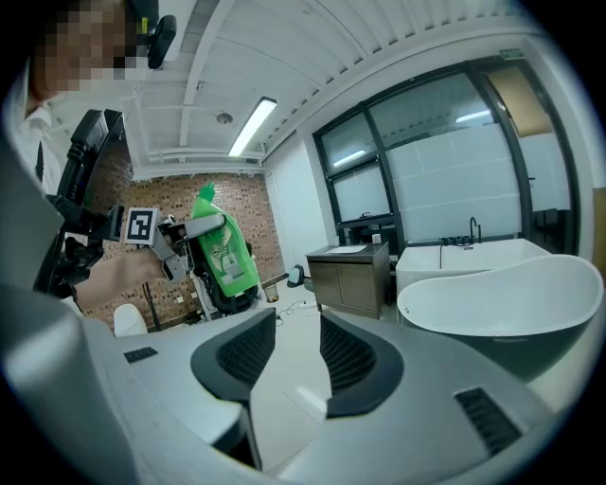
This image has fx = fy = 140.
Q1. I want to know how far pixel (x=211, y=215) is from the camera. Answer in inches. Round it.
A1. It's 9 inches away.

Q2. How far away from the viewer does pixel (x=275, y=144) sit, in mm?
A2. The depth is 2329 millimeters.

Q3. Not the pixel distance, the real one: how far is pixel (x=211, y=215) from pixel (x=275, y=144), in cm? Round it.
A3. Best guess: 274 centimeters.

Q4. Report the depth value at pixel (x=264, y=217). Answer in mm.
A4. I'd estimate 2952 millimeters.

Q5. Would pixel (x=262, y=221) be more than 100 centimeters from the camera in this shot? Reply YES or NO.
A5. YES.

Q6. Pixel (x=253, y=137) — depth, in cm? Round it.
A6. Around 220 centimeters.

